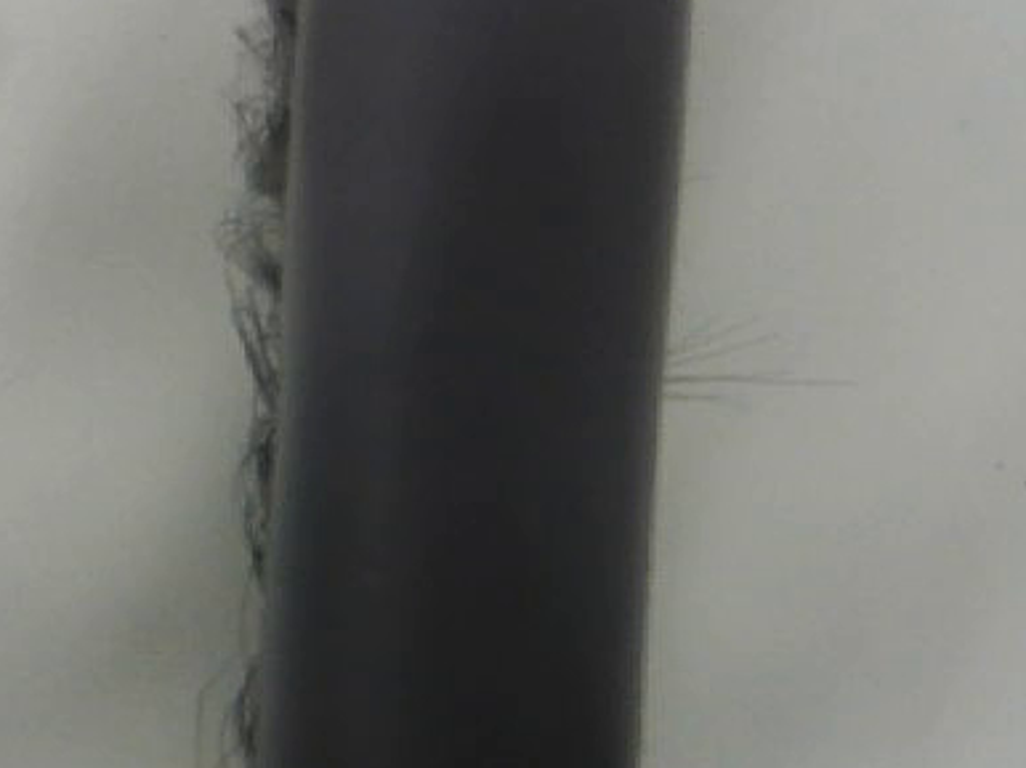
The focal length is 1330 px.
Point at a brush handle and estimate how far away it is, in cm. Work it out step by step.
Pixel: (485, 118)
Opposite edges: (269, 597), (640, 618)
Size in the image = sqrt((640 - 269)^2 + (618 - 597)^2) = 372 px
Physical size: about 2.8 cm
Distance = focal length * physical size / size in the image = 1330 * 2.8 / 372 = 10.0 cm
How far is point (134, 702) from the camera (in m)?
0.175
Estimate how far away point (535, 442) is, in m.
0.095
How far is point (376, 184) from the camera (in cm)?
9.7
